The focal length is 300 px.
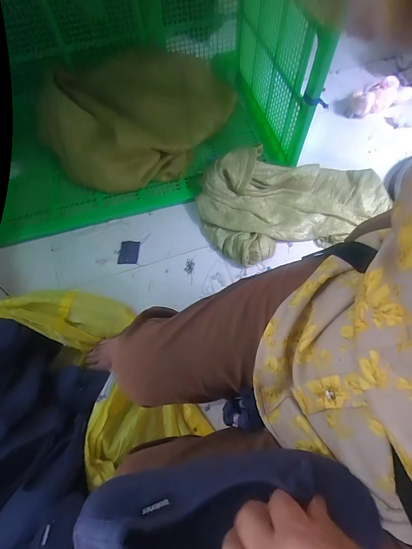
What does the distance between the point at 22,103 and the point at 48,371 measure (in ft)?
3.356

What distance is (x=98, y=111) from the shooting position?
0.901 metres

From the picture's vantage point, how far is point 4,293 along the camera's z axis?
2.898ft

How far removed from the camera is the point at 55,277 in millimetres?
929

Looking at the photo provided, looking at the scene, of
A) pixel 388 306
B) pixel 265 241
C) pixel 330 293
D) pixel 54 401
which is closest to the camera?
pixel 388 306

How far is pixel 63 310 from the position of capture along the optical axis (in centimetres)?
77.7

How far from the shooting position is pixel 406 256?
0.213 m

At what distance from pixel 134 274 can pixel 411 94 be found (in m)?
1.215

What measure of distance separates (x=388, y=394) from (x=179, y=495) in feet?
0.637

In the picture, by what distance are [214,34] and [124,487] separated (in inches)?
51.63

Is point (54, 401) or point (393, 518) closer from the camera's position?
point (393, 518)

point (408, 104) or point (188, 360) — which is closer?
point (188, 360)

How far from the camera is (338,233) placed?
36.74 inches

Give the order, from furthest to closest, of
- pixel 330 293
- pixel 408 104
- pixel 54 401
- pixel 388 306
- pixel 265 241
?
1. pixel 408 104
2. pixel 265 241
3. pixel 54 401
4. pixel 330 293
5. pixel 388 306

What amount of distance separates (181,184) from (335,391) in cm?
88.5

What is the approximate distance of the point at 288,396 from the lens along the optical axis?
1.199 ft

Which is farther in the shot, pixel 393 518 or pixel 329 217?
pixel 329 217

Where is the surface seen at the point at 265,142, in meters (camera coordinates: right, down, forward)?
(0.215, -0.478, 1.102)

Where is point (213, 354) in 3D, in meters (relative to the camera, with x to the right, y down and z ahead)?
(0.009, 0.094, 0.357)

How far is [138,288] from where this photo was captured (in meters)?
0.911

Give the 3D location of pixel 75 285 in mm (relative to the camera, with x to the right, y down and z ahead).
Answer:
(-402, 35, 934)

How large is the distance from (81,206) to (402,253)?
1.002 m

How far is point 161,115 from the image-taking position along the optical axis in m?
1.091
